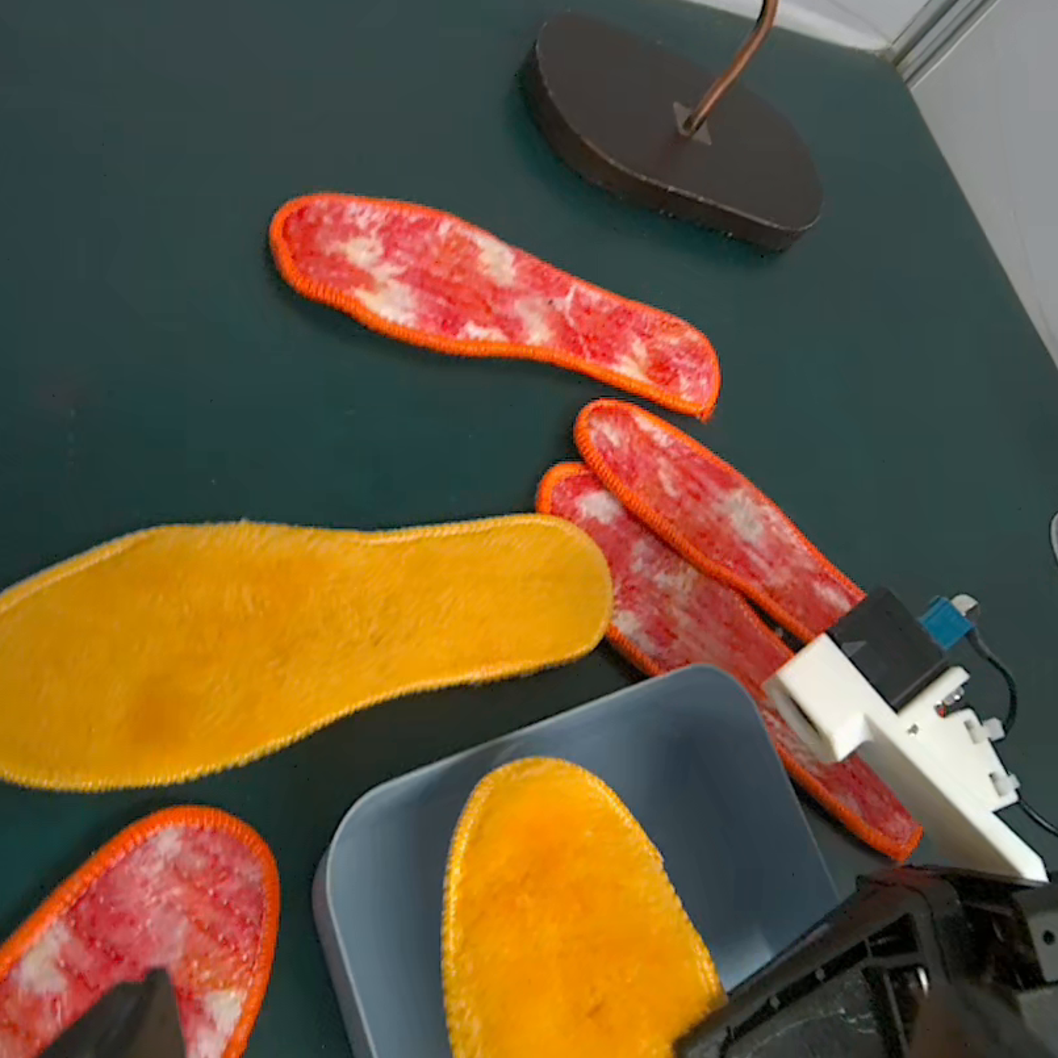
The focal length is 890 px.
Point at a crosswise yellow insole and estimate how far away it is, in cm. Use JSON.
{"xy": [192, 643], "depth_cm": 29.1}
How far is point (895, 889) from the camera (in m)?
0.252
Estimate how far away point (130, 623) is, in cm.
28.4
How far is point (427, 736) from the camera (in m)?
0.329
